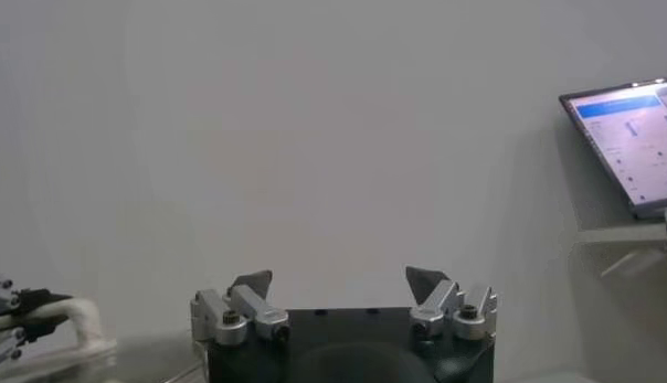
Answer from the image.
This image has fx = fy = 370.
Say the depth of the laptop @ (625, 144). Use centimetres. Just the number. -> 67.4
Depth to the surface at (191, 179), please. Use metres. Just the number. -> 0.645
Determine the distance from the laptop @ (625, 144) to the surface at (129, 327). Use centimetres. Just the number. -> 93.9
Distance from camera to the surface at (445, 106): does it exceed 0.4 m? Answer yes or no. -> Yes.
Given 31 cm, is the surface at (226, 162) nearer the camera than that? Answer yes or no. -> No.
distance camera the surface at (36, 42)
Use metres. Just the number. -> 0.653
